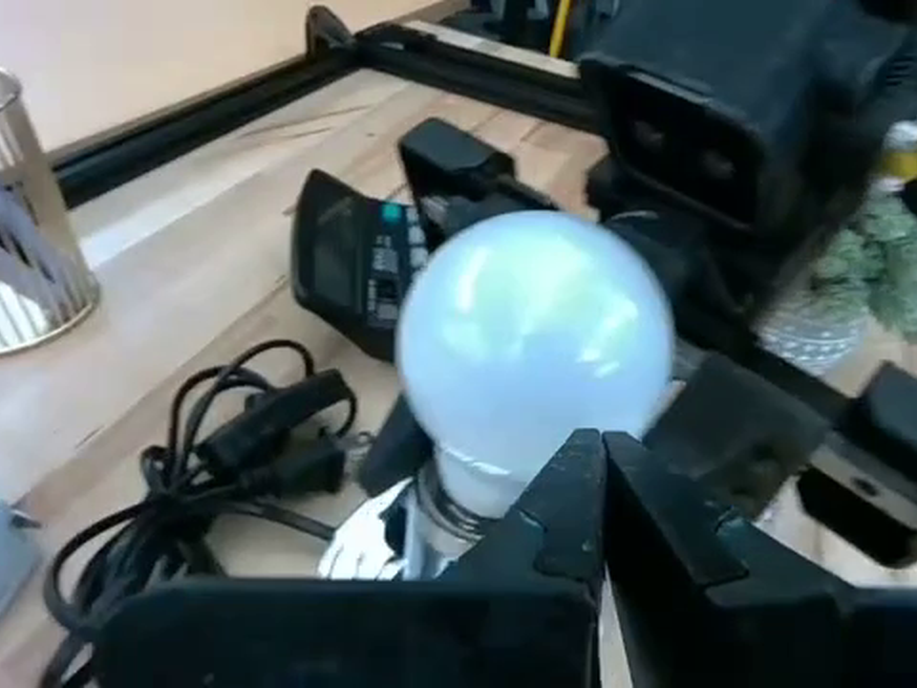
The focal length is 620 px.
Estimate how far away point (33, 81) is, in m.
0.46
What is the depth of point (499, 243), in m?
0.12
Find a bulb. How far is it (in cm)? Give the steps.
Pixel: (533, 331)
Endpoints: (414, 412), (653, 274)
Size in pixels = √((653 - 414)² + (412 - 274)²) = 276 px
Real size ≈ 5.8 cm
Depth = focal length · real size / size in pixels = 620 · 5.8 / 276 = 13.0 cm
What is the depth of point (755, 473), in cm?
13.5
